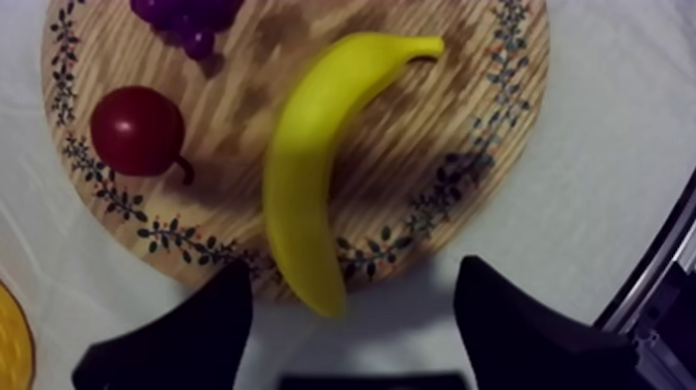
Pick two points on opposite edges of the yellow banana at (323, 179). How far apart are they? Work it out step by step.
Actual size ≈ 13.3 cm
Edges: (285, 279), (381, 33)
Size in the image = sqrt((381 - 285)^2 + (279 - 33)^2) = 264 px
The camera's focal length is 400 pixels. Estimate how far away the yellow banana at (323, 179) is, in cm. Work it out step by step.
Depth = focal length * actual size / size in the image = 400 * 13.3 / 264 = 20.2 cm
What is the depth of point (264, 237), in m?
0.227
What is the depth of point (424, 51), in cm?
20.4
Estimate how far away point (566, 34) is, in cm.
20.9
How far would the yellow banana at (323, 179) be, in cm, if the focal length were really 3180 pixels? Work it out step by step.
Depth = focal length * actual size / size in the image = 3180 * 13.3 / 264 = 160.2 cm
